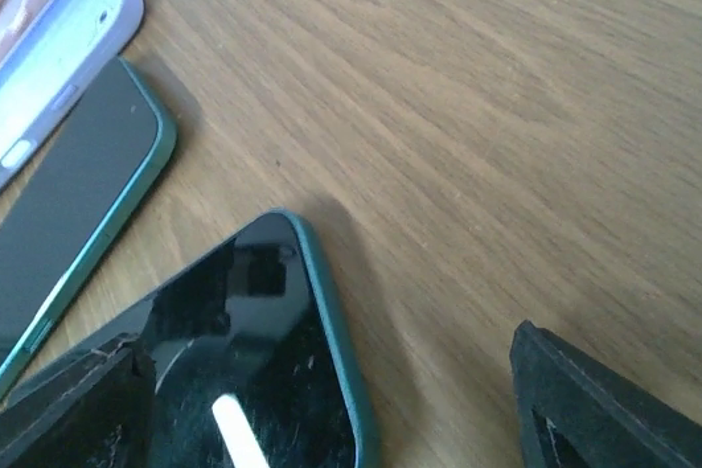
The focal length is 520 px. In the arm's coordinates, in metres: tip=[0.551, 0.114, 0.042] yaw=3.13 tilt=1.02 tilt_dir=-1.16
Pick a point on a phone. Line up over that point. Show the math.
Phone: pixel (113, 147)
Where the gripper would land: (394, 368)
Error right in the picture ≈ -0.106 m
Error up in the picture ≈ 0.084 m
Picture right, in the arm's axes = (cos(yaw), sin(yaw)) = (cos(3.13), sin(3.13)) = (-1.000, 0.012)
Picture up, in the arm's axes = (-sin(yaw), cos(yaw)) = (-0.012, -1.000)
Move = error right × picture right + error up × picture up = -0.106 × (-1.000, 0.012) + 0.084 × (-0.012, -1.000) = (0.105, -0.085) m
Target = tip + move = (0.551, 0.114) + (0.105, -0.085) = (0.656, 0.029) m
Distance to move = √(0.105² + (-0.085)²) = 0.135 m
Already lined up (within 0.02 m)? 0.135 ≥ 0.02, so no
